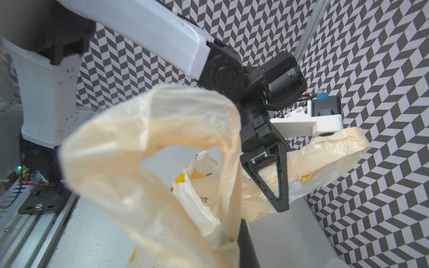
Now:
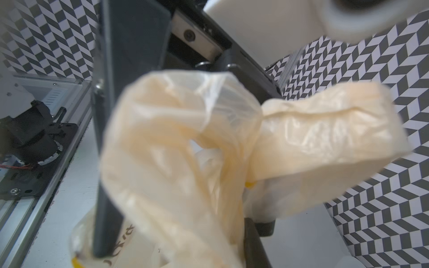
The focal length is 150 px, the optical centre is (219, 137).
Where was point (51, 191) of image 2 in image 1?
[70, 206]
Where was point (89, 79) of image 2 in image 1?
[103, 107]
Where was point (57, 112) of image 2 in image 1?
hidden
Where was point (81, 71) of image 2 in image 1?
[98, 100]
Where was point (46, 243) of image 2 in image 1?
[66, 253]
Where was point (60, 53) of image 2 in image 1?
[82, 86]
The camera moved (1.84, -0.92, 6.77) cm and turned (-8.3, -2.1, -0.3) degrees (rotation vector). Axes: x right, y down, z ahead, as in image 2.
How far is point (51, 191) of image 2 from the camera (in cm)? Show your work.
Same point in image 1: (70, 206)
Lens distortion: small, but non-square pixels can throw off triangulation
Estimated depth ≈ 32.5 cm
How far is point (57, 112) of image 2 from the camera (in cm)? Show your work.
Same point in image 1: hidden, so can't triangulate
Estimated depth ≈ 44.3 cm
